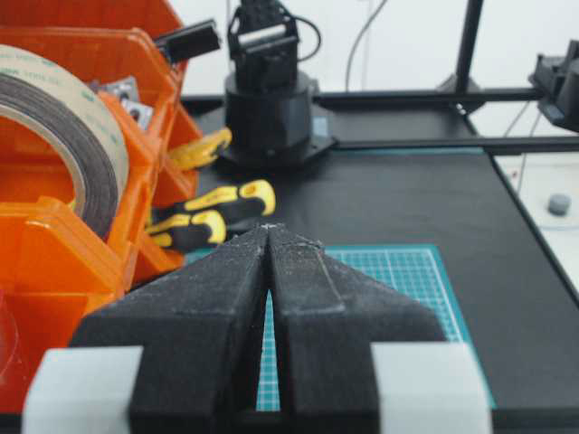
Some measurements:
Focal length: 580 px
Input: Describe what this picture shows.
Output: A dark gripper reaches over a black table with a teal mat, beside orange bins holding a roll of tape and some yellow and black handled tools, with a black robot arm base behind.
Input: how far pixel (x=393, y=64) from the tape roll seen at (x=63, y=127)
Output: Looks like 175.4 centimetres.
Input: Identify the one closer to the camera: the tape roll seen at (x=63, y=127) or pixel (x=228, y=149).
Output: It looks like the tape roll seen at (x=63, y=127) is nearer.
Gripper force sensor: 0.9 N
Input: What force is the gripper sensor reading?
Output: 0.9 N
Input: between pixel (x=238, y=124) and pixel (x=529, y=26) which is further from camera
Output: Pixel (x=529, y=26) is further.
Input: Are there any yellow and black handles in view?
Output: Yes, there are yellow and black handles lying on the table.
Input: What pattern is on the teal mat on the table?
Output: It has a grid of thin, light lines.
